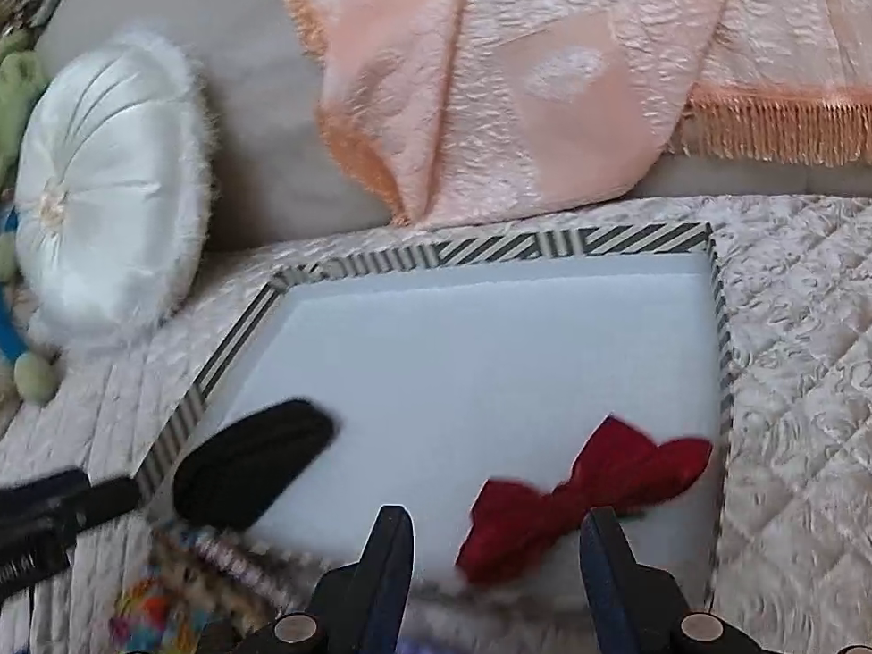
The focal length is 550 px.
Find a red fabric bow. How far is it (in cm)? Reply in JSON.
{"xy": [570, 495], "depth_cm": 22.0}
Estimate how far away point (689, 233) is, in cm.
30.2
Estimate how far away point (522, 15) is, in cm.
34.0
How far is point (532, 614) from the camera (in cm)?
19.6
